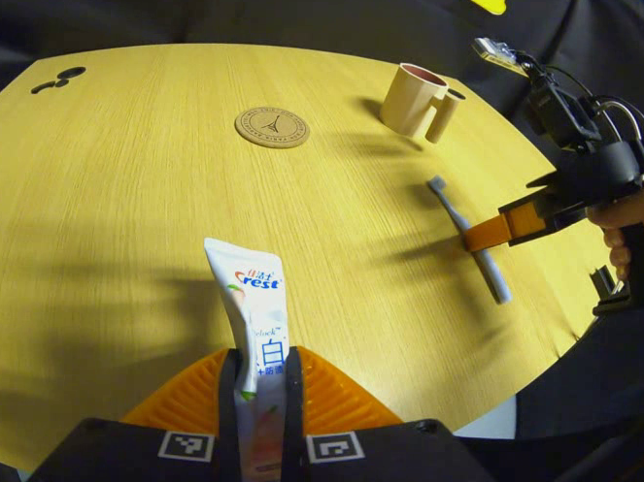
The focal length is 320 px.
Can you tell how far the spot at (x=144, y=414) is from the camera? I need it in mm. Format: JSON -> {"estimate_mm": 73}
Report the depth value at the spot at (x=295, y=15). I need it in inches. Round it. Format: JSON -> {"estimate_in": 18}
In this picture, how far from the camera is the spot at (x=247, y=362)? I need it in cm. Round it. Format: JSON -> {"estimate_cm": 12}
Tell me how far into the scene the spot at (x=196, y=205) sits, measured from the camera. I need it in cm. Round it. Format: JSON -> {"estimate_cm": 25}
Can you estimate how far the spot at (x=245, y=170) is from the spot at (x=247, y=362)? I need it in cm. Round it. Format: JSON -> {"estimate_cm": 23}
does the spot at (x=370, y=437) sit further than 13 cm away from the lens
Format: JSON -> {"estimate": false}
